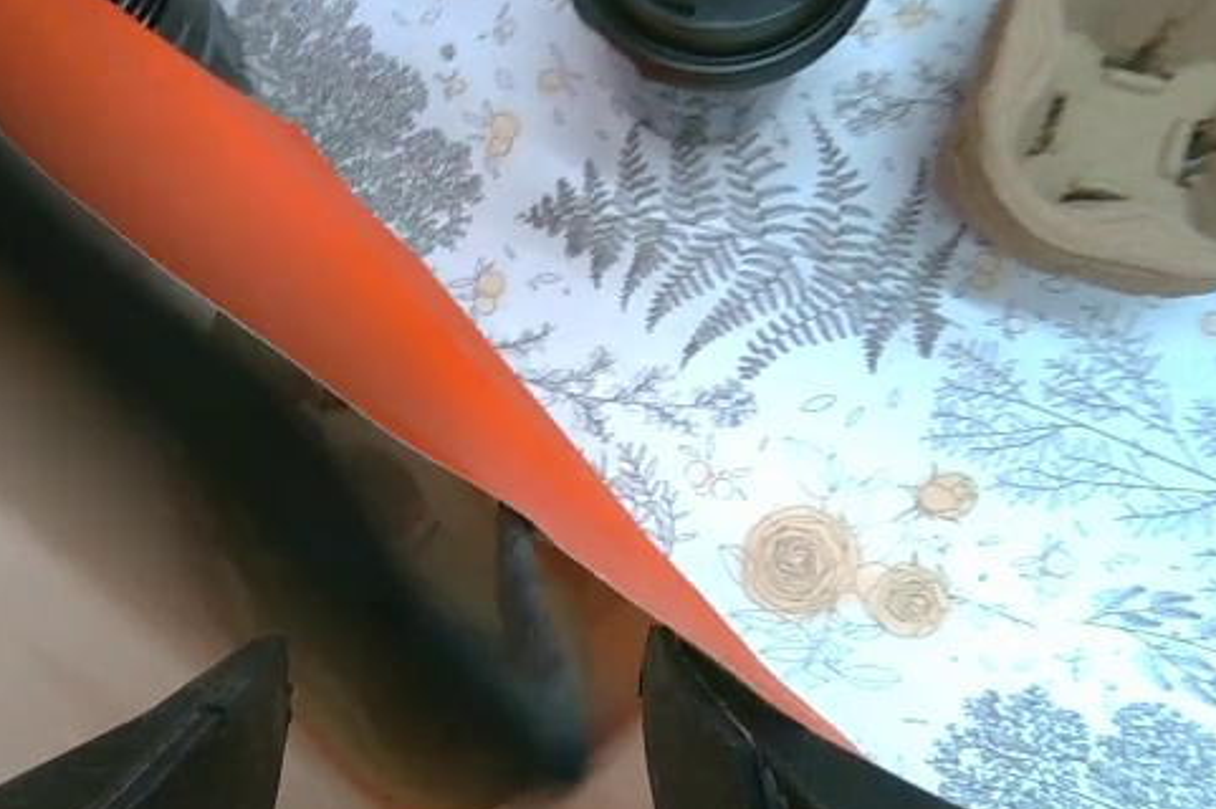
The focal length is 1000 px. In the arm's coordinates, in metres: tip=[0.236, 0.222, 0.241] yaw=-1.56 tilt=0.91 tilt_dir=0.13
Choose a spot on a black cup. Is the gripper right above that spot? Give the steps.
Black cup: pixel (716, 3)
Spot straight below the gripper: (566, 598)
Error right in the picture ≈ 0.047 m
Error up in the picture ≈ 0.163 m
Picture right, in the arm's axes = (cos(yaw), sin(yaw)) = (cos(-1.56), sin(-1.56)) = (0.011, -1.000)
Picture up, in the arm's axes = (-sin(yaw), cos(yaw)) = (1.000, 0.011)
Move = error right · picture right + error up · picture up = 0.047 · (0.011, -1.000) + 0.163 · (1.000, 0.011) = (0.164, -0.045) m
Goal = tip + move = (0.236, 0.222) + (0.164, -0.045) = (0.400, 0.177) m
Distance to move = √(0.164² + (-0.045)²) = 0.170 m
Lined up (within 0.02 m)? 0.170 ≥ 0.02, so no
